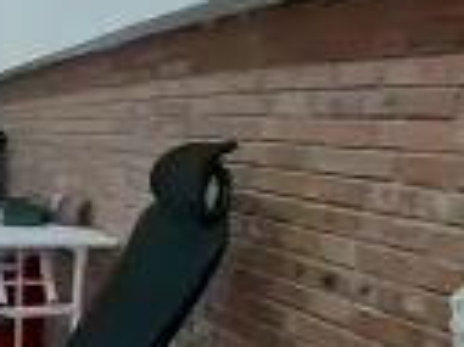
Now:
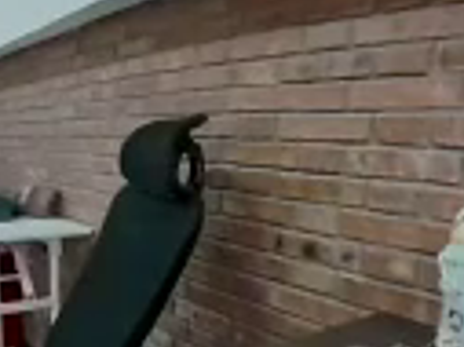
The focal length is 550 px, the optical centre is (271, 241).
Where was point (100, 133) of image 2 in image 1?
[133, 149]
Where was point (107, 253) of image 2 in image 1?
[131, 267]
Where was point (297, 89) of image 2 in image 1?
[327, 123]
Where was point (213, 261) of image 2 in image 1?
[235, 283]
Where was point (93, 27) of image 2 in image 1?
[133, 46]
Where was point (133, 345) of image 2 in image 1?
out of view
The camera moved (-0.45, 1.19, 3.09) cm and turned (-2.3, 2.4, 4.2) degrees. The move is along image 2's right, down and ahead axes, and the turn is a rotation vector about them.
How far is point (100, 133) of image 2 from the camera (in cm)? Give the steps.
Same point in image 1: (133, 149)
Lens distortion: too large to triangulate
Depth ≈ 174.8 cm
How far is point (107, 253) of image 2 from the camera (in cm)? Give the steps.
Same point in image 1: (131, 267)
Lens distortion: small
With the camera's turn undone = (131, 267) rotated by (2.3, -2.4, -4.2) degrees = (108, 256)
Shift in y = 256 − 253 = 3 px, too small to triangulate
Depth ≈ 121.4 cm
